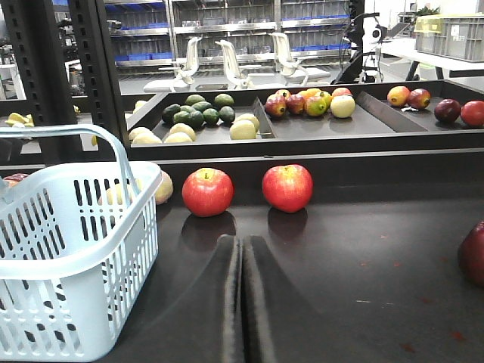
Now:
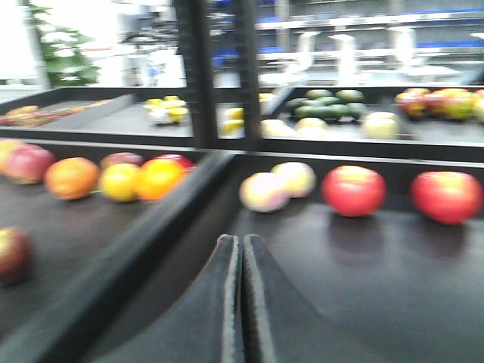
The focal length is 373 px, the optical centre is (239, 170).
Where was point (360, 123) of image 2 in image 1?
[231, 125]
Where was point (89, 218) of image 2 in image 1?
out of view
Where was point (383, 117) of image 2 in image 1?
[246, 118]
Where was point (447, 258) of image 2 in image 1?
[286, 243]
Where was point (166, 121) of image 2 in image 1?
[29, 136]
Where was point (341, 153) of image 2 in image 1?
[202, 156]
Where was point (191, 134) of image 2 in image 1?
[44, 150]
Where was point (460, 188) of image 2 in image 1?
[296, 179]
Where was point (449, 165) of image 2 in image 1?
[293, 159]
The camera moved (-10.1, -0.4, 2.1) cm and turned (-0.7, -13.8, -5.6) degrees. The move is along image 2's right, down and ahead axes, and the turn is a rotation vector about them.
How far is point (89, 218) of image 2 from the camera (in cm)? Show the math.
Same point in image 1: out of view, so can't triangulate
Depth ≈ 74.9 cm
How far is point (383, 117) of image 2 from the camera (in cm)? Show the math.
Same point in image 1: (246, 118)
Lens distortion: small
Without the rotation = (246, 118) rotated by (0.7, 13.8, 5.6) degrees = (344, 117)
Shift in x = 344 - 383 = -39 px
Pixels from centre = 344 - 239 = 105 px
Depth = (focal length * move right - pixels from centre * move ahead) / shift = (373 * (-10.1) - 105 * 2.1) / (-39) = (-3767.3 - 220.5) / (-39) = -3987.8 / (-39) = 102.3 cm
